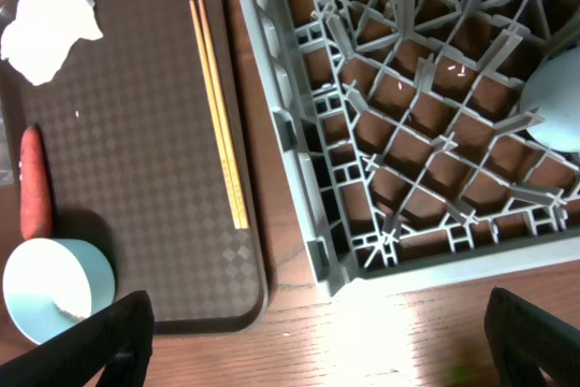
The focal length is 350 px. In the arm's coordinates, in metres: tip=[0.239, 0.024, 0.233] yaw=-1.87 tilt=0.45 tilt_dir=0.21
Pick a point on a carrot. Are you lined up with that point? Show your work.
Carrot: pixel (35, 197)
Going straight down, the gripper lands at: (379, 220)
Gap right in the image ≈ -0.389 m
Gap up in the image ≈ 0.014 m
Image right, in the arm's axes = (cos(yaw), sin(yaw)) = (cos(-1.87), sin(-1.87)) = (-0.295, -0.956)
Image up, in the arm's axes = (-sin(yaw), cos(yaw)) = (0.956, -0.295)
Move = gap right × image right + gap up × image up = -0.389 × (-0.295, -0.956) + 0.014 × (0.956, -0.295) = (0.128, 0.368) m
New position = tip + move = (0.239, 0.024) + (0.128, 0.368) = (0.367, 0.392) m
Distance to move = √(0.128² + 0.368²) = 0.390 m
Lined up (within 0.02 m)? 0.390 ≥ 0.02, so no
